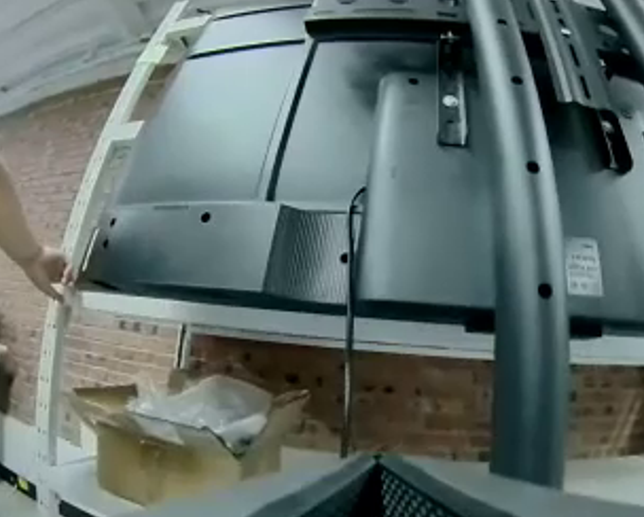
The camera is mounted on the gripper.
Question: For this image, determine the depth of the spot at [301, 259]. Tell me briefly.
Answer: Depth: 32.1 cm.

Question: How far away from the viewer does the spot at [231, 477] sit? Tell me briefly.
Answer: 45.2 cm from the camera.

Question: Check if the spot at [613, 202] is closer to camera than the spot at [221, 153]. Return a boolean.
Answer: true

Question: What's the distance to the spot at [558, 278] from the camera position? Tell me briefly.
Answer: Maybe 17.4 cm.

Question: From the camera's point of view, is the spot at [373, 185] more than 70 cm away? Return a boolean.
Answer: false

